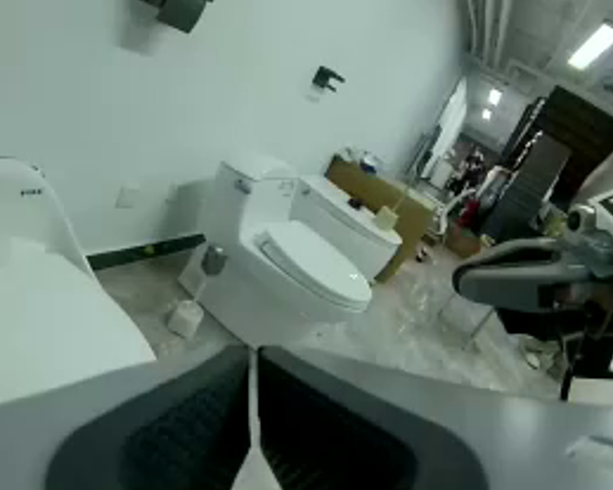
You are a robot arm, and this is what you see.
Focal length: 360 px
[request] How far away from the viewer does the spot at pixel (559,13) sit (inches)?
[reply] It's 113.3 in away.
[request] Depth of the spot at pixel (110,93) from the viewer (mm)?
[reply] Estimated at 886 mm.
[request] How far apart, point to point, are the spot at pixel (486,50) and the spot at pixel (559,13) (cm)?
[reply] Looks like 140.1 cm.
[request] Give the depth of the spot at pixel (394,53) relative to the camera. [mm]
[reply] Around 2437 mm.
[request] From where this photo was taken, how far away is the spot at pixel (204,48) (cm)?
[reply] Around 106.9 cm.
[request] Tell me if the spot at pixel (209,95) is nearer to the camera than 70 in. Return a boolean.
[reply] true
